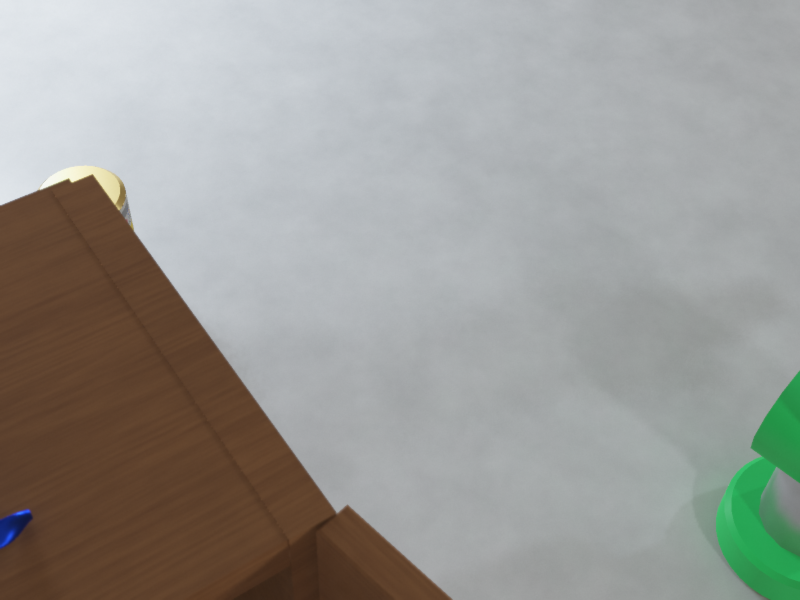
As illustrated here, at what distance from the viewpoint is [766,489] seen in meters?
0.84

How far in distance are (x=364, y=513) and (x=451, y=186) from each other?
1.207 feet

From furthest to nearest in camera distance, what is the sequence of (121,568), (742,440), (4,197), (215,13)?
(215,13) → (4,197) → (742,440) → (121,568)

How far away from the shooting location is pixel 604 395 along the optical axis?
3.145 ft

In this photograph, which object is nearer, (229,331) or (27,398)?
(27,398)

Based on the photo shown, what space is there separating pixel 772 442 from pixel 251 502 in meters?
0.49

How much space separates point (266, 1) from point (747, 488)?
0.77 m

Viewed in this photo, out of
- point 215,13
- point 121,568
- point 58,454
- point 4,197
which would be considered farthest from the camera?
point 215,13

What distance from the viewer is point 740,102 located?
3.961ft

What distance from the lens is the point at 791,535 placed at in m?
0.82

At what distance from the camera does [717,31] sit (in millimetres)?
1285

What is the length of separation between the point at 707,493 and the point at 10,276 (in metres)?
0.63

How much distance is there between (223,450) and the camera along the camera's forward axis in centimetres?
38.6

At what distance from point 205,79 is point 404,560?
923 millimetres

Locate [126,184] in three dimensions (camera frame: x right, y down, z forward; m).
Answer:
(-0.263, -0.111, 1.101)

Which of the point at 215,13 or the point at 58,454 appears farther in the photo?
the point at 215,13

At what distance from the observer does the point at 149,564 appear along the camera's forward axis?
359mm

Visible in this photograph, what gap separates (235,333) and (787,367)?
475 mm

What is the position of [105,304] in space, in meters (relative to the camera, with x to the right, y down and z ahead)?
(-0.109, 0.002, 0.425)

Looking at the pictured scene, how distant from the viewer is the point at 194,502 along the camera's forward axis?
1.224 ft

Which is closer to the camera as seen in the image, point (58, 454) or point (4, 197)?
point (58, 454)

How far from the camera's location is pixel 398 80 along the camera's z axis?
121.4 centimetres

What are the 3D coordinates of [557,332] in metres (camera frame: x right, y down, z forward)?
(0.137, 0.028, 1.000)
